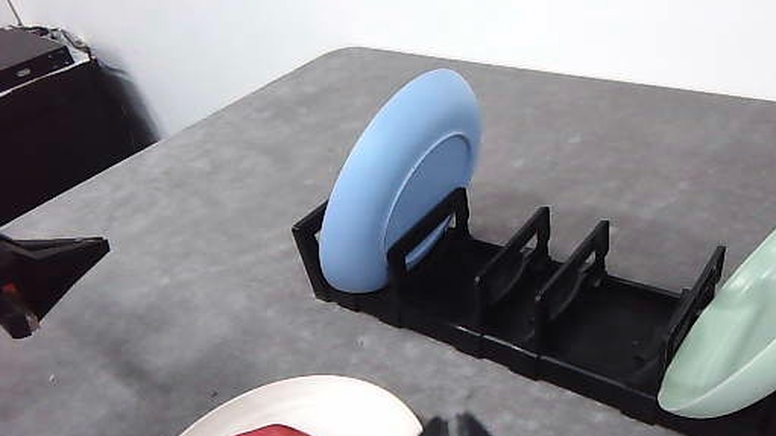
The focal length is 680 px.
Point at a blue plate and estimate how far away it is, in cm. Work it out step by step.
Position in the image: (415, 154)
Edge pixels: (322, 271), (470, 90)
Span in pixels = sqrt((470 - 322)^2 + (271 - 90)^2) = 234 px
Real span ≈ 18.1 cm
Depth = focal length * real span / span in pixels = 680 * 18.1 / 234 = 52.6 cm
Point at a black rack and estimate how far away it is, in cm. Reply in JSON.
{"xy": [580, 328], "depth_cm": 53.1}
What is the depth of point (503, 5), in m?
0.92
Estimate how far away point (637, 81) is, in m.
0.87
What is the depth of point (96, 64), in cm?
162.3
